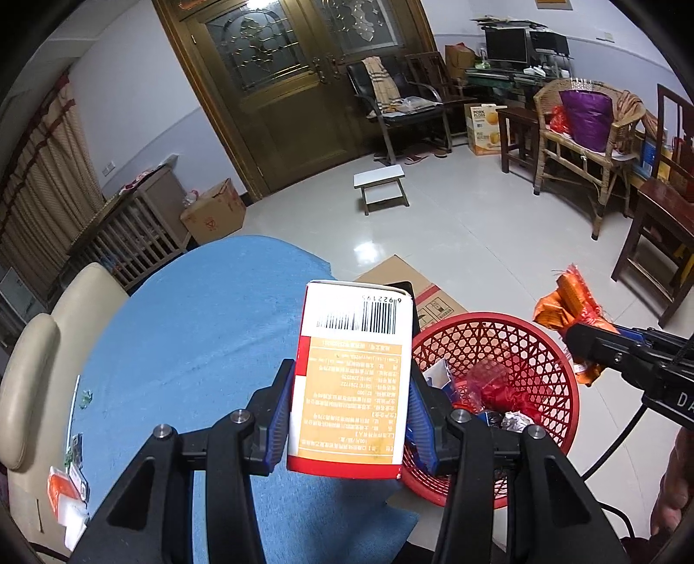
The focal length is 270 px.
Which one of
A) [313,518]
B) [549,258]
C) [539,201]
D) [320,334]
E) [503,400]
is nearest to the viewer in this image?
[320,334]

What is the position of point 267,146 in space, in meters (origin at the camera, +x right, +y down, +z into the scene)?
(-0.720, -1.388, 2.095)

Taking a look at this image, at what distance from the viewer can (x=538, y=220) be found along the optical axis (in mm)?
1112

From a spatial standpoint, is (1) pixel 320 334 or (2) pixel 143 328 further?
(2) pixel 143 328

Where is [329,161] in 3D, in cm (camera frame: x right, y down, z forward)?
(-15.8, -131.8, 234.1)

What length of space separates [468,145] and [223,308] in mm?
2360

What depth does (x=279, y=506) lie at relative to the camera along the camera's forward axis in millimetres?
189

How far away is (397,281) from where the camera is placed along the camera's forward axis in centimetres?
56.1

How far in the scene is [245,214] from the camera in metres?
2.284

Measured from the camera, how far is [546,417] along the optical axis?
0.240 m

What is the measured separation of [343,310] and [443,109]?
86.35 inches

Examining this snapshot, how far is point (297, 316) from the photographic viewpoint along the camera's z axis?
1.133 ft

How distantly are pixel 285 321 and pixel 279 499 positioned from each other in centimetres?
22.1

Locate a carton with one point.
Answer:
[354, 382]

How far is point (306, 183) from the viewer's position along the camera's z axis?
2.281 meters

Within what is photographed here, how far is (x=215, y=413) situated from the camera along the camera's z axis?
0.921 feet

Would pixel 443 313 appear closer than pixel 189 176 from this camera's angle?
Yes

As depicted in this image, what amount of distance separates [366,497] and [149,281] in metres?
0.774
